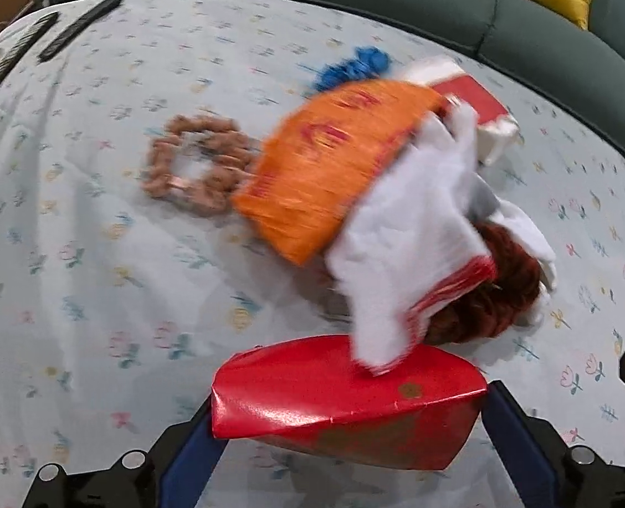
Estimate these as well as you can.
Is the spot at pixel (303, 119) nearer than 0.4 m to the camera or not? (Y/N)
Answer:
Y
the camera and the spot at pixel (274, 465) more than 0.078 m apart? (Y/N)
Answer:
Y
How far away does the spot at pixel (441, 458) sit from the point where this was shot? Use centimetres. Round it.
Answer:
I'd estimate 11 cm.
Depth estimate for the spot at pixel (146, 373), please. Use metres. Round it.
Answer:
0.16 m, roughly.
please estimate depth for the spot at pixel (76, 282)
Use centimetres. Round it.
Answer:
Its depth is about 17 cm.
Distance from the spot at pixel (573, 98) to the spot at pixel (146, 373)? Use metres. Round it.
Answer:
Looks like 0.84 m.
